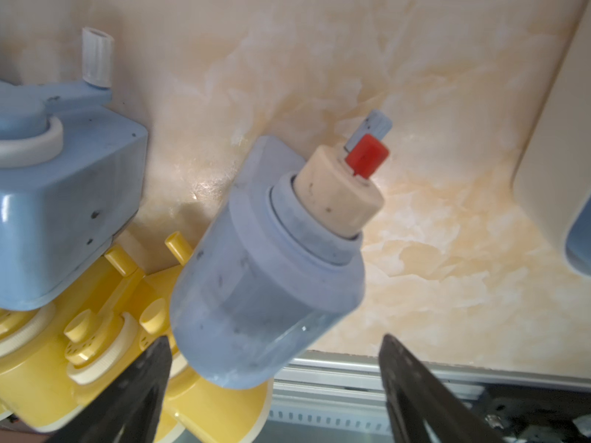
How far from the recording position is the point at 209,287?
0.244 ft

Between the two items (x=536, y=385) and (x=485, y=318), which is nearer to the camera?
(x=485, y=318)

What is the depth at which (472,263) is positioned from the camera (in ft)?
0.552

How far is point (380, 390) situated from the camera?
0.846ft

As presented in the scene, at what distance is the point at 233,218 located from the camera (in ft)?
0.225

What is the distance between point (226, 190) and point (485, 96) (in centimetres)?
13.7

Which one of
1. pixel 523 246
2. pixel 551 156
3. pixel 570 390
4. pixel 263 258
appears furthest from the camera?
pixel 570 390

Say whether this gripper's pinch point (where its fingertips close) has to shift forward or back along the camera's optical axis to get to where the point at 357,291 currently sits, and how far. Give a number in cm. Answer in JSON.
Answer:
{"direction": "back", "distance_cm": 2.0}

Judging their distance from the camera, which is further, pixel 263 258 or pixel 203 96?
pixel 203 96

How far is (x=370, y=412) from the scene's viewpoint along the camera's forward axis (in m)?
0.278

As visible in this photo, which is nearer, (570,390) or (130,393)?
(130,393)

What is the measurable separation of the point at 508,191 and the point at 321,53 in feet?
0.395

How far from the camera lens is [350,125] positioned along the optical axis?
127 mm

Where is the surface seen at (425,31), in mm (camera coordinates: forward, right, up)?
(107, 54, 75)

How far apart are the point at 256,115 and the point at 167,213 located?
0.087 m

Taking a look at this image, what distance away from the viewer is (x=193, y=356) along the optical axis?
0.273ft

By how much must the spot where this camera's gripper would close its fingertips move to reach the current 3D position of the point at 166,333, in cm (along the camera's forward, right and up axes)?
(1.4, -5.2, 0.0)

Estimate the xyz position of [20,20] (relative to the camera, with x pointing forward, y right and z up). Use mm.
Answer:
(107, -134, 91)

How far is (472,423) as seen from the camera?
0.068 metres

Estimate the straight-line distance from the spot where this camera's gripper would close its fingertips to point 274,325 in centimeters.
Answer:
3.3

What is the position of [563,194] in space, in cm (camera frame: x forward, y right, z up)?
(10.7, 10.5, 1.0)

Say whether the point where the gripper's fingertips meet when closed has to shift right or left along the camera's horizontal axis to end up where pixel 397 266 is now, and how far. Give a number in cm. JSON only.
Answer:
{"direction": "right", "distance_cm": 7.4}

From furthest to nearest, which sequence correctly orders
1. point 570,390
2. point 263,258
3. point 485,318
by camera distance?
point 570,390, point 485,318, point 263,258

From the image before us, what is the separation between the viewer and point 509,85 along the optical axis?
117 mm

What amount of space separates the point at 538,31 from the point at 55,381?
0.279 m

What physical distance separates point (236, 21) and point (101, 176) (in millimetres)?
87
